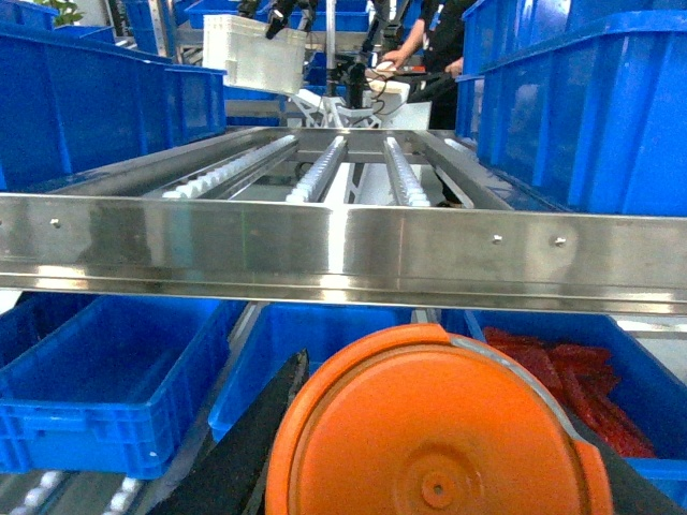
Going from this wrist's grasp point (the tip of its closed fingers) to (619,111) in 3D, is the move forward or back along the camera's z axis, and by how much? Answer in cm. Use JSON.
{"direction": "forward", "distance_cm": 25.4}

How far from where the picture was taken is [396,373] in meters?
0.06

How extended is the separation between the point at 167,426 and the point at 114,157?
1.508 feet

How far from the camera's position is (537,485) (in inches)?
2.52

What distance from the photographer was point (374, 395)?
63 mm

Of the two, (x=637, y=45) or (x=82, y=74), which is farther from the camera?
(x=82, y=74)

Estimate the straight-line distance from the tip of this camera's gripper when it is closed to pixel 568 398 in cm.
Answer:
91.8

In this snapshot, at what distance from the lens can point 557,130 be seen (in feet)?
1.46

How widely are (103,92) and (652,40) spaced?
646 mm

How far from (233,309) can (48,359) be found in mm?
406

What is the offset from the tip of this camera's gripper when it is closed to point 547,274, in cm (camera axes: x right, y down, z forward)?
(17.3, -1.7, 29.8)

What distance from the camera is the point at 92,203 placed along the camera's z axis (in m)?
0.40

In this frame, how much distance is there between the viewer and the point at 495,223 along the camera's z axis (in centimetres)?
38.2

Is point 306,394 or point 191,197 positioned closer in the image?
point 306,394

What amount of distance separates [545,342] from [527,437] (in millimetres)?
1074

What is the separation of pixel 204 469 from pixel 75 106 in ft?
2.06

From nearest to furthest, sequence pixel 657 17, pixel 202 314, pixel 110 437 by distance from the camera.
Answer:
1. pixel 657 17
2. pixel 110 437
3. pixel 202 314

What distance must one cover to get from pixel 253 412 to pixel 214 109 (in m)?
1.20

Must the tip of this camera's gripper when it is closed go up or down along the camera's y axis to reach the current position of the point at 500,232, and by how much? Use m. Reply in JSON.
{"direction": "up", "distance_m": 0.054}

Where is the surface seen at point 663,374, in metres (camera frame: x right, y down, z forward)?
(0.597, 0.206, 0.821)

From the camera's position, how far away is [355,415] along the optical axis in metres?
0.06

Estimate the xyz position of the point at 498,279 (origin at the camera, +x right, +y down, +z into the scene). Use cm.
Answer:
(13.8, 1.1, 40.5)

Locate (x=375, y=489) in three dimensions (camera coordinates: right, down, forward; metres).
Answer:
(0.003, 0.031, 0.061)

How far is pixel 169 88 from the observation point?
32.13 inches

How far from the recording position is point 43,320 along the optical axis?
3.589 feet

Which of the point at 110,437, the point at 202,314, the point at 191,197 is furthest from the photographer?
the point at 202,314

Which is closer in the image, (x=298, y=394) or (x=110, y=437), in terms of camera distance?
(x=298, y=394)
